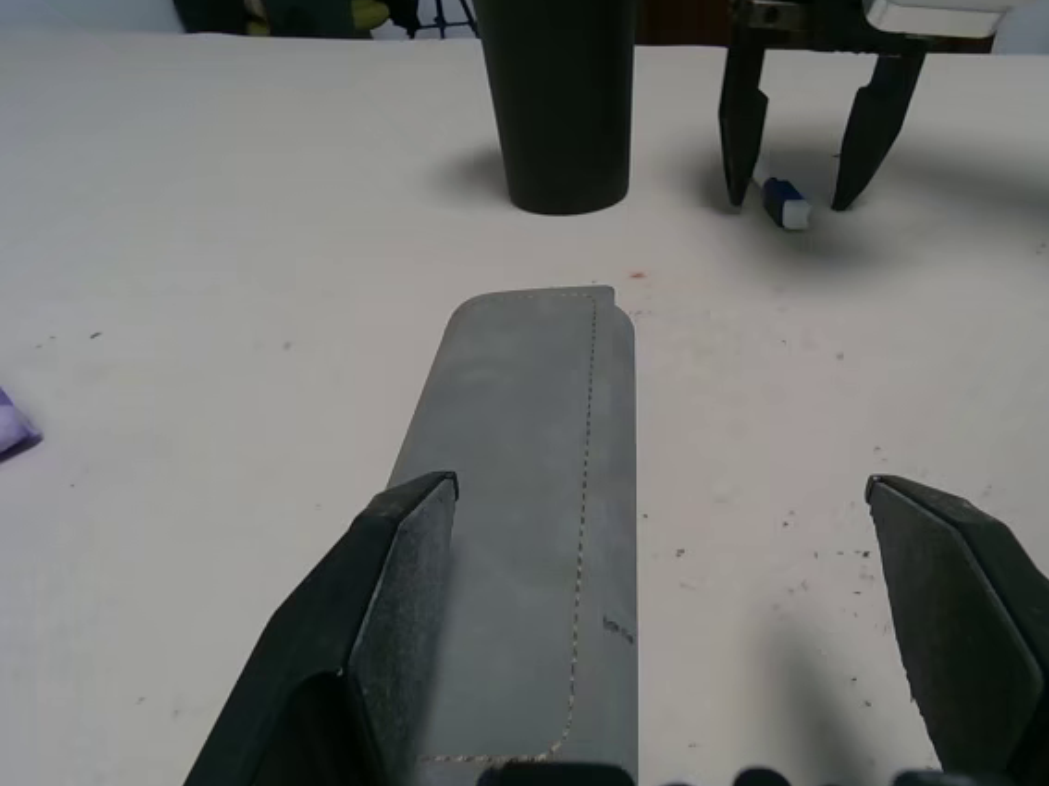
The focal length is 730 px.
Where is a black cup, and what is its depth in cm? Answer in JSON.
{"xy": [557, 26], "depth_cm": 28.4}
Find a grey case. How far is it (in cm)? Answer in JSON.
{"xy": [528, 409], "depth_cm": 17.7}
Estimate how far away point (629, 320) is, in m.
0.24
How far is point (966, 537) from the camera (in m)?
0.09
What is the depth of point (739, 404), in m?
0.22
